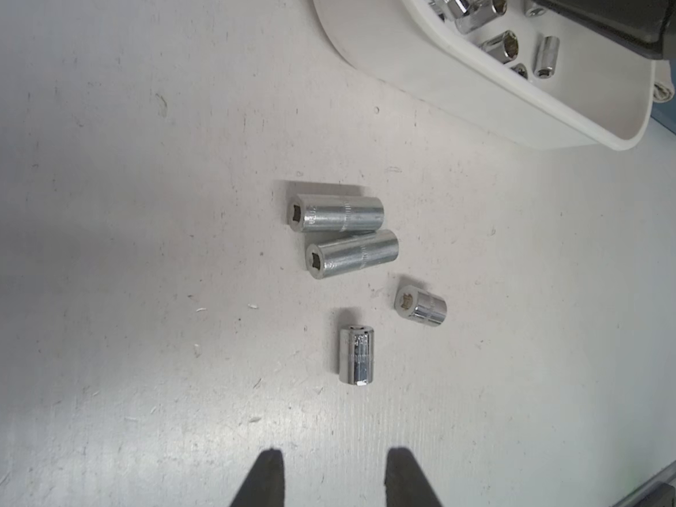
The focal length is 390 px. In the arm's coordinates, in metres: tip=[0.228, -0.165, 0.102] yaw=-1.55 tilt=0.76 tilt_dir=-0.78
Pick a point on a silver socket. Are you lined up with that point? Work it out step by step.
Silver socket: pixel (358, 252)
Where the gripper would land, going straight down: (197, 365)
Offset right in the picture ≈ 0.074 m
Offset up in the picture ≈ 0.044 m
Picture right, in the arm's axes = (cos(yaw), sin(yaw)) = (cos(-1.55), sin(-1.55)) = (0.021, -1.000)
Picture up, in the arm's axes = (-sin(yaw), cos(yaw)) = (1.000, 0.021)
Move = offset right · picture right + offset up · picture up = 0.074 · (0.021, -1.000) + 0.044 · (1.000, 0.021) = (0.046, -0.073) m
Target = tip + move = (0.228, -0.165) + (0.046, -0.073) = (0.274, -0.238) m
Length of the move = √(0.046² + (-0.073)²) = 0.086 m
Lined up (within 0.02 m)? 0.086 ≥ 0.02, so no
